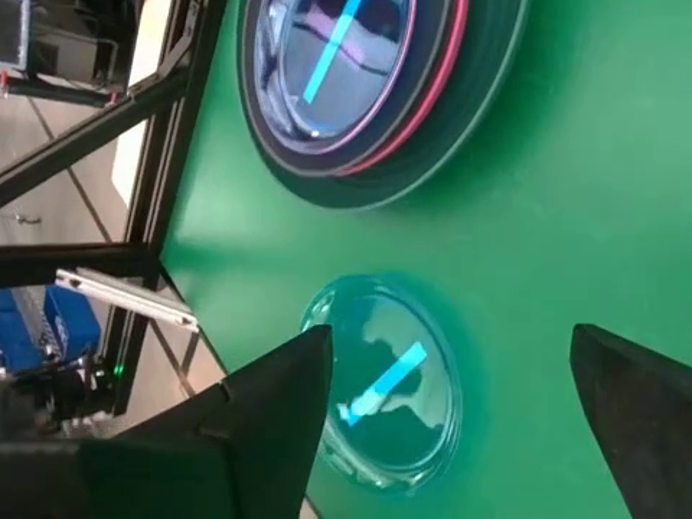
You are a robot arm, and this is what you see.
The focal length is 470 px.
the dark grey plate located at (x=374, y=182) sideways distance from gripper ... Left by 2.9 cm
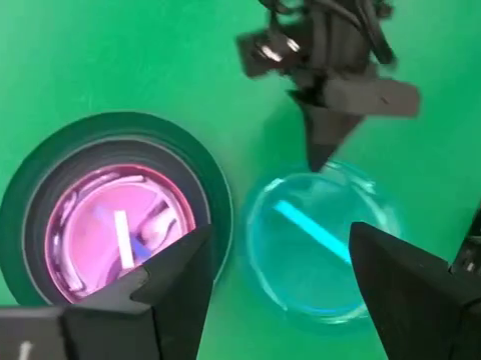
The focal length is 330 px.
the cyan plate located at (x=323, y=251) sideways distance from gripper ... Right by 7.0 cm
